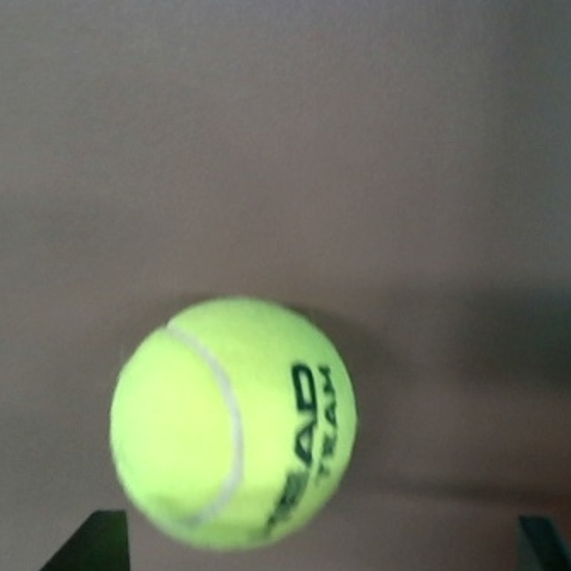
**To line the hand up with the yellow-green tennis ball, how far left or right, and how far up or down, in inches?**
0.8 in to the left and 1.1 in up.

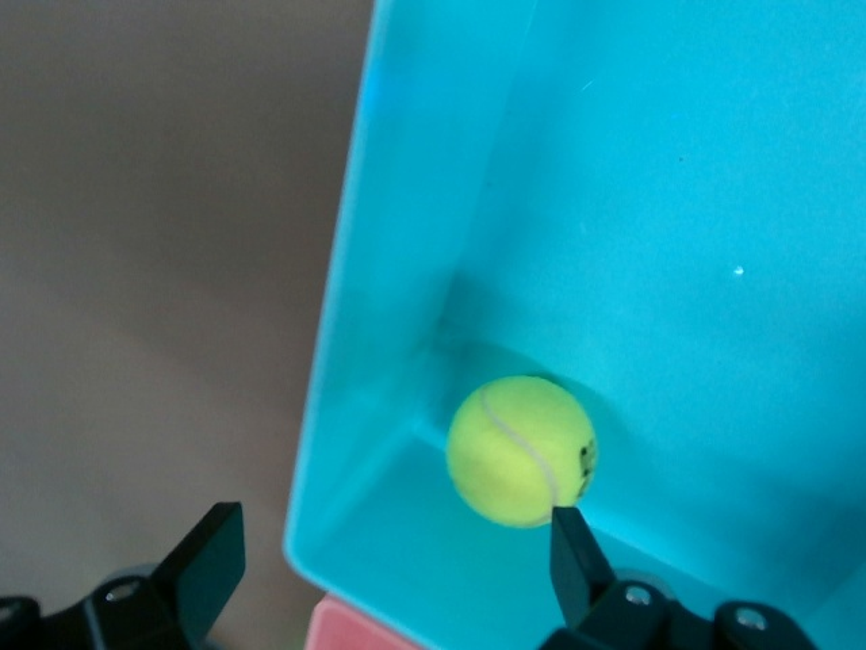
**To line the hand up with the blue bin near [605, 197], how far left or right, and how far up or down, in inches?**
3.2 in to the right and 4.2 in up.

